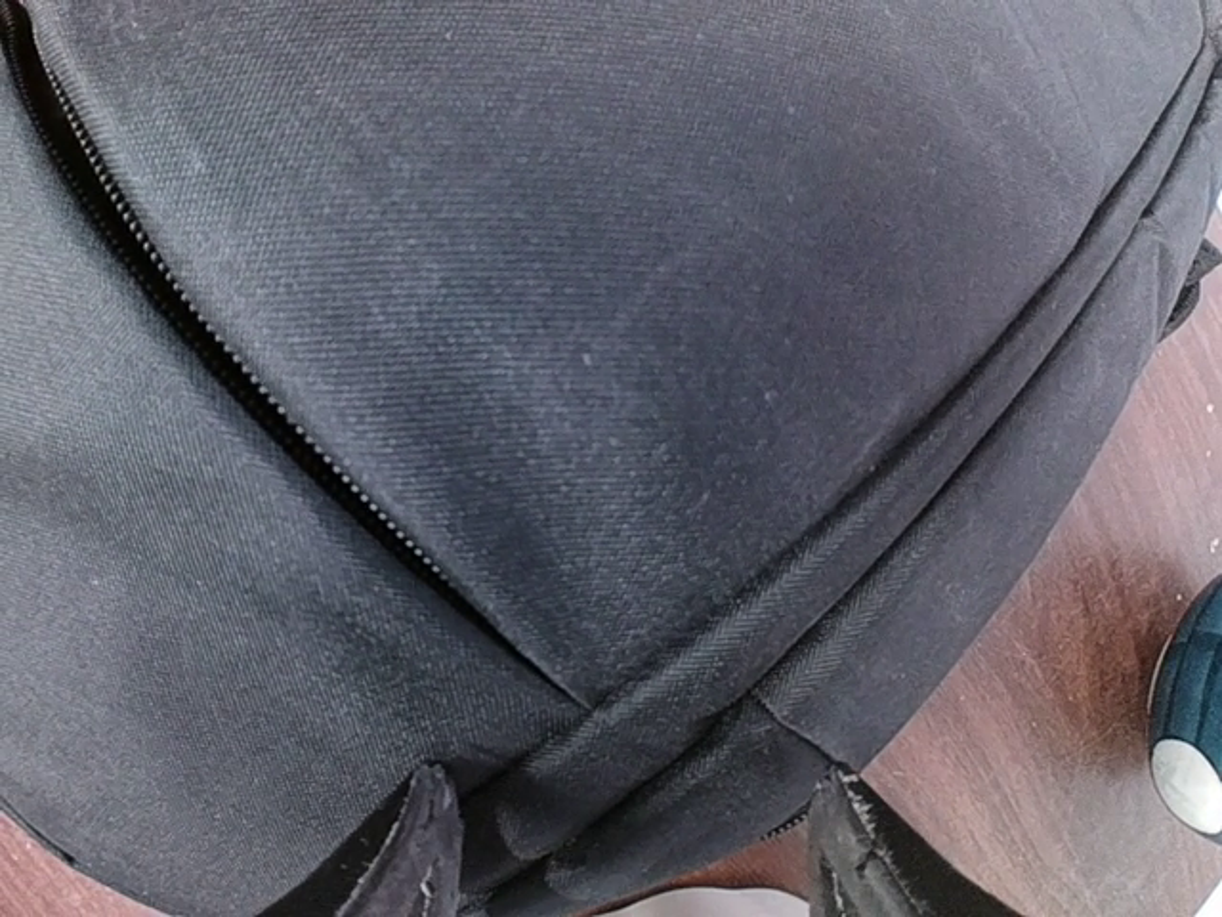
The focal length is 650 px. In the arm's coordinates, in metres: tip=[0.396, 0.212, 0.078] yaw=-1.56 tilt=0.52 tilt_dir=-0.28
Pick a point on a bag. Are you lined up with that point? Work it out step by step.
Bag: at (562, 402)
Spot straight below the gripper: (618, 771)
Gap right in the picture ≈ -0.009 m
Gap up in the picture ≈ 0.062 m
Picture right, in the arm's axes = (cos(yaw), sin(yaw)) = (cos(-1.56), sin(-1.56)) = (0.011, -1.000)
Picture up, in the arm's axes = (-sin(yaw), cos(yaw)) = (1.000, 0.011)
Move = gap right · picture right + gap up · picture up = -0.009 · (0.011, -1.000) + 0.062 · (1.000, 0.011) = (0.062, 0.010) m
Target = tip + move = (0.396, 0.212) + (0.062, 0.010) = (0.458, 0.222) m
Length of the move = √(0.062² + 0.010²) = 0.063 m
Lined up (within 0.02 m)? 0.063 ≥ 0.02, so no
